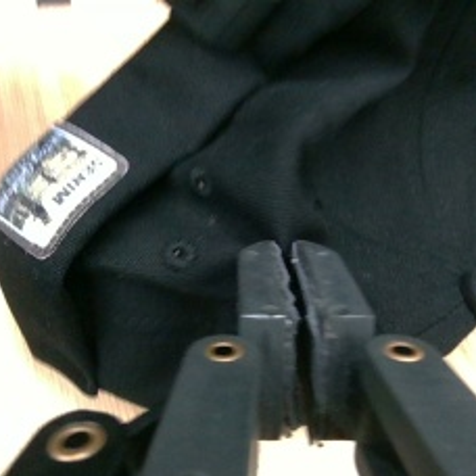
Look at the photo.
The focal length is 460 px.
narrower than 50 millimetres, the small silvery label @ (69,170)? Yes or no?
Yes
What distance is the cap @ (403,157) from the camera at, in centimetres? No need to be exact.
About 17 centimetres
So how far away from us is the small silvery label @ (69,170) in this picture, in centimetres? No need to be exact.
About 12 centimetres
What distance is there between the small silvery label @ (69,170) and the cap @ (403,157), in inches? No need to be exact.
About 5 inches
